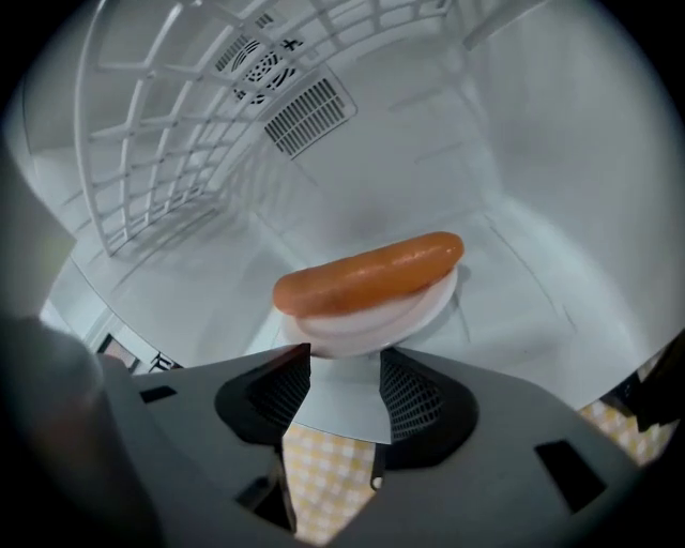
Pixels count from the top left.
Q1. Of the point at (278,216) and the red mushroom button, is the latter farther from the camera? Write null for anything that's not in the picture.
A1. null

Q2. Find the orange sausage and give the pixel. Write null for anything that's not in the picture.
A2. (369,267)

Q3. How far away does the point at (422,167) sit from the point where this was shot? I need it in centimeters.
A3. 13.3

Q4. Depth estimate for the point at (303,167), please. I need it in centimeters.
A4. 15.3

